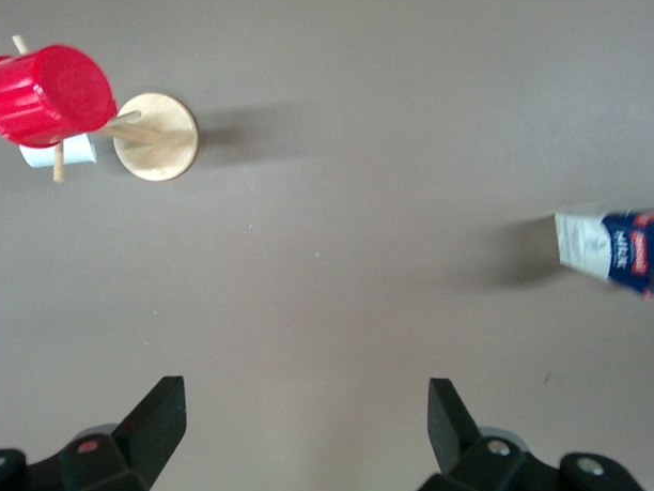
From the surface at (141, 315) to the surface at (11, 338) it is twenty-three centimetres.
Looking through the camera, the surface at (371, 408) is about sixty-five centimetres away.
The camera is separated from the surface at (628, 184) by fifty-seven centimetres.
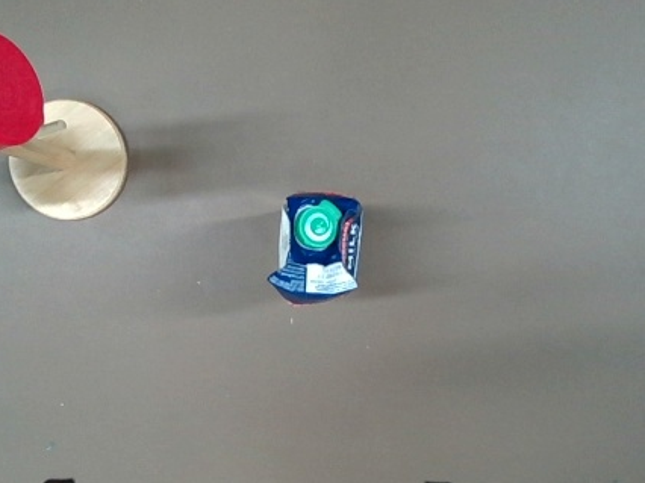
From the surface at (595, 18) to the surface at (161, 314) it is fifty-four centimetres.
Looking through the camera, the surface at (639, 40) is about sixty-three centimetres away.
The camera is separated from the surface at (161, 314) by sixty-two centimetres.
